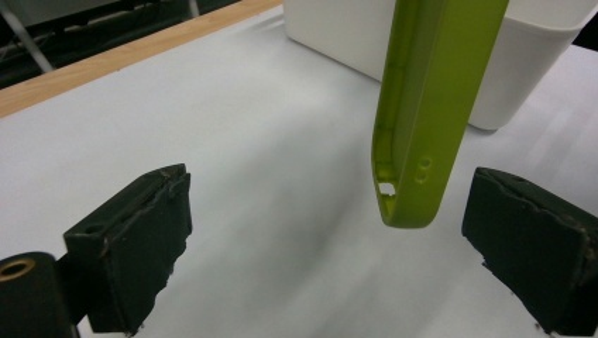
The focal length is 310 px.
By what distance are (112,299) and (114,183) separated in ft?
0.669

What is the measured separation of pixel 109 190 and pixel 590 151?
38.9 centimetres

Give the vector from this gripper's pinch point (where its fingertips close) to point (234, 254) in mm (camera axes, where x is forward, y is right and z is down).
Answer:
(83, -51, 47)

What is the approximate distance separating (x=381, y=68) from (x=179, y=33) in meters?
0.306

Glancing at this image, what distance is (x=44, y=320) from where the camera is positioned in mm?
47

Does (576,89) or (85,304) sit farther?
(576,89)

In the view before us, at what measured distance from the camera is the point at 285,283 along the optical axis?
0.606 ft

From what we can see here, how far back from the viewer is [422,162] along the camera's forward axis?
0.090 meters

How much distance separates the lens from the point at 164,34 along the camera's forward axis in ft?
1.435

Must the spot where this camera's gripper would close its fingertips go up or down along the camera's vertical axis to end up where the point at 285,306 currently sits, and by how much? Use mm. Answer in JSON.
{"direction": "down", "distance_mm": 72}

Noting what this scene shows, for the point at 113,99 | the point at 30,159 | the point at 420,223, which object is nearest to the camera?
the point at 420,223

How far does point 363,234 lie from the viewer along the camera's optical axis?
0.675ft

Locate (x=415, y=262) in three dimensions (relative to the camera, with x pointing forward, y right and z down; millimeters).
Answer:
(193, 73, 59)

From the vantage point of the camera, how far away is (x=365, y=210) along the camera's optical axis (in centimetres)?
21.8

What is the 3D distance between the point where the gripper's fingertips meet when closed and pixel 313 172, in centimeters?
12.8

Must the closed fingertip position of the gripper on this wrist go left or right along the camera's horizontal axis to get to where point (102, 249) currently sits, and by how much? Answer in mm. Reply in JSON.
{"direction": "left", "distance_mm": 47}

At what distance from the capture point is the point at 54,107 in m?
0.299

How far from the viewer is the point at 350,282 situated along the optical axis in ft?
0.607

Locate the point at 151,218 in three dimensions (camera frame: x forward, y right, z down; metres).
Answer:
(0.072, -0.035, 0.012)

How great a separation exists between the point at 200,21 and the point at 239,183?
1.127ft

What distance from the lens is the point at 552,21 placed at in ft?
0.886

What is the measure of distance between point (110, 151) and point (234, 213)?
130 mm

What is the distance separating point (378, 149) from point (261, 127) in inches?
5.51

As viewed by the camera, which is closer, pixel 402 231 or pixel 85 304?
pixel 85 304

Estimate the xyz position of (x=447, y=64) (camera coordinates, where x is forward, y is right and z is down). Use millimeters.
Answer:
(78, 38, -27)

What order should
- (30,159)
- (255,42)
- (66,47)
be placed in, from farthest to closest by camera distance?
1. (66,47)
2. (255,42)
3. (30,159)

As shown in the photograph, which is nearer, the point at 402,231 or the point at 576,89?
the point at 402,231
